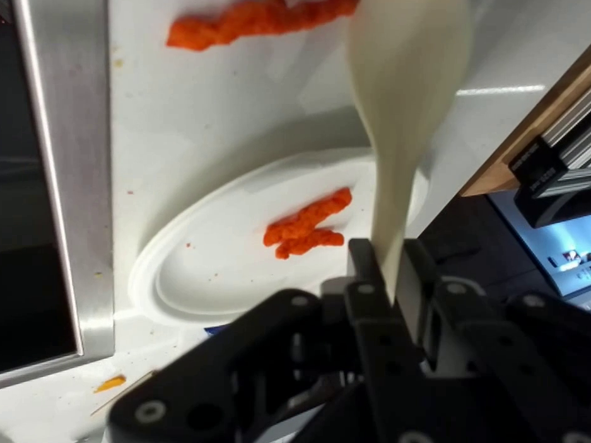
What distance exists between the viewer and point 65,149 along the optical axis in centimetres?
13.2

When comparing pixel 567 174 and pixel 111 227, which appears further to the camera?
pixel 567 174

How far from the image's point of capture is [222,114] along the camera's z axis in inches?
5.78

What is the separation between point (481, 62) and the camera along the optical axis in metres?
0.179

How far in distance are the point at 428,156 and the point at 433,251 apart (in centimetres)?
151.9

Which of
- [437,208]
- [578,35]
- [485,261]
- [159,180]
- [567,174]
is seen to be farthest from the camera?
[485,261]

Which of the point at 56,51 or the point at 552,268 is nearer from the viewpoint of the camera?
the point at 56,51

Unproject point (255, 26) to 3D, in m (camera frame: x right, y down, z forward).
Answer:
(-0.011, -0.052, 0.123)

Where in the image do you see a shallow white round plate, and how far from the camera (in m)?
(144, 289), 0.190 m

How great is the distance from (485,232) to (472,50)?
5.707ft

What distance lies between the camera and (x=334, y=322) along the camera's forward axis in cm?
12.1

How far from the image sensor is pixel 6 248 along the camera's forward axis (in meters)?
0.273

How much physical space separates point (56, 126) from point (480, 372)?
0.120 meters

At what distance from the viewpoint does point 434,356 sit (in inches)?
4.97

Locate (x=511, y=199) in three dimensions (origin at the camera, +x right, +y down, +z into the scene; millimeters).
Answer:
(882, -90, 1883)

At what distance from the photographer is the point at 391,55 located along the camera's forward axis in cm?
13.9

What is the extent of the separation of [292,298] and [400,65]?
77 mm

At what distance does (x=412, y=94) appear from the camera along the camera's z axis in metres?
0.141
